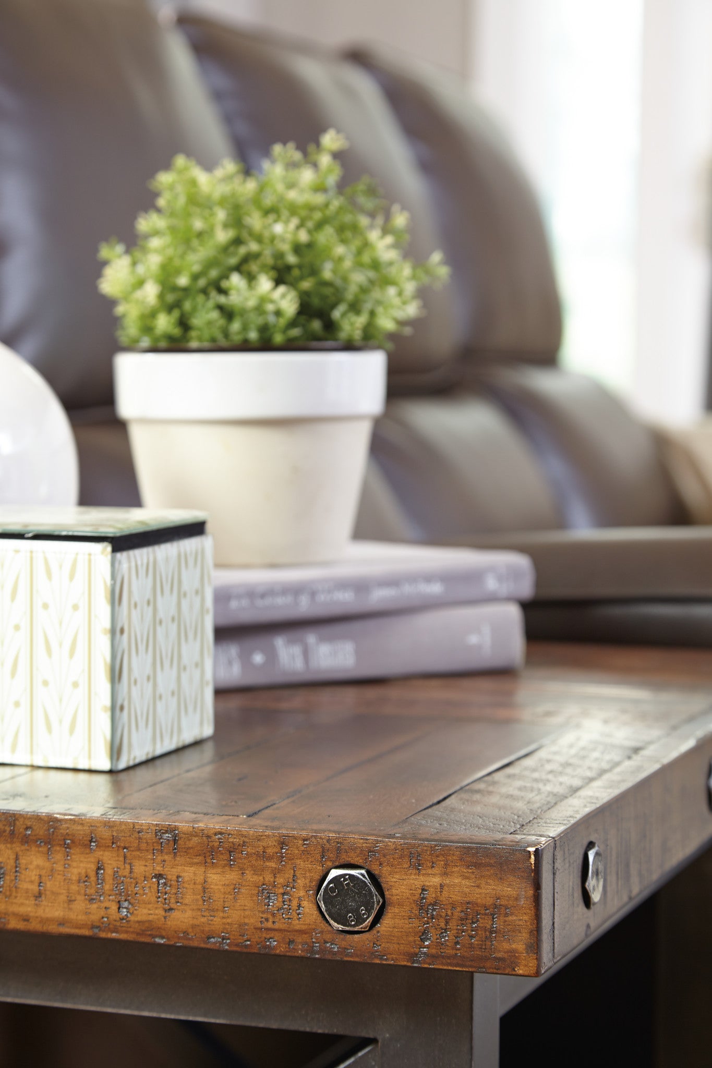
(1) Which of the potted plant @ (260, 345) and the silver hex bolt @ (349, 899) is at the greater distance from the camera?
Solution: the potted plant
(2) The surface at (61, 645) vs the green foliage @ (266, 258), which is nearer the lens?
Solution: the surface at (61, 645)
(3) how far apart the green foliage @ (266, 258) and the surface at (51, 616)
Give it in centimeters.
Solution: approximately 28 centimeters
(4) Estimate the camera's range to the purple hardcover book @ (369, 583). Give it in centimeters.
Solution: approximately 104 centimeters
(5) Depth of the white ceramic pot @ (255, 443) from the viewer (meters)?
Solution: approximately 1.06 meters
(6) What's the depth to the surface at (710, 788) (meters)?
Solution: approximately 0.94 meters
